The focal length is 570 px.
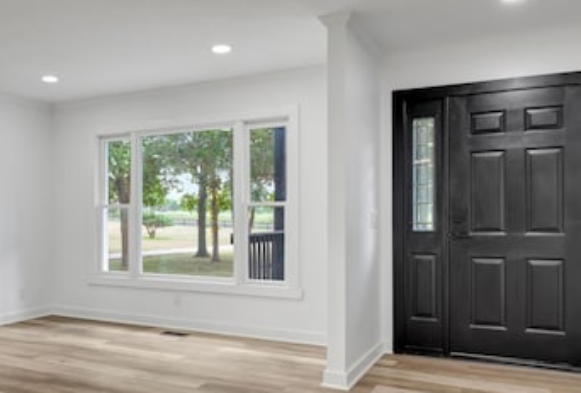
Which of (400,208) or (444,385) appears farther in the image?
(400,208)

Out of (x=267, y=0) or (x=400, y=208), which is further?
(x=400, y=208)

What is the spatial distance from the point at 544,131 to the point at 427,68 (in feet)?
3.34

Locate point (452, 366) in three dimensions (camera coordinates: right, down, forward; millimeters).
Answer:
(1238, 1323, 4612)

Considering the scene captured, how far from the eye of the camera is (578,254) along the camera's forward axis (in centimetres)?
457

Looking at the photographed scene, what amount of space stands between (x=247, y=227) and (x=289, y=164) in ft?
2.50

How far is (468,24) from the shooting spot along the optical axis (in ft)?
14.3

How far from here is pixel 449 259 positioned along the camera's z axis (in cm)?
490

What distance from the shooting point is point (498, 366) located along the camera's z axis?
183 inches

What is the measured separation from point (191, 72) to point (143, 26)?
4.56ft

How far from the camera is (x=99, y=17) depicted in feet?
12.7

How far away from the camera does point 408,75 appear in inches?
198

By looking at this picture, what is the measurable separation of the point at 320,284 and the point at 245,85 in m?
2.06

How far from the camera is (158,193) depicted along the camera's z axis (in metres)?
6.24

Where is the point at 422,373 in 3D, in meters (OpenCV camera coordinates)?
(0.96, 1.31, 4.38)

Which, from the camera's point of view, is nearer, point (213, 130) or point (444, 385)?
point (444, 385)

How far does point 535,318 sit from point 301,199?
2.12 metres

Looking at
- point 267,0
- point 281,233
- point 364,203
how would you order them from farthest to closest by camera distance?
point 281,233, point 364,203, point 267,0

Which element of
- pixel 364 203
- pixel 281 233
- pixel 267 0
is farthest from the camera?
pixel 281 233

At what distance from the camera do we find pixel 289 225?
546 centimetres

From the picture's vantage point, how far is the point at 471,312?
15.9 feet

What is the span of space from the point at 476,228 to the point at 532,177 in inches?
22.0

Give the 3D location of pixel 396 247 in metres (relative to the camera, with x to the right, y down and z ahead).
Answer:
(0.88, 0.44, 5.03)
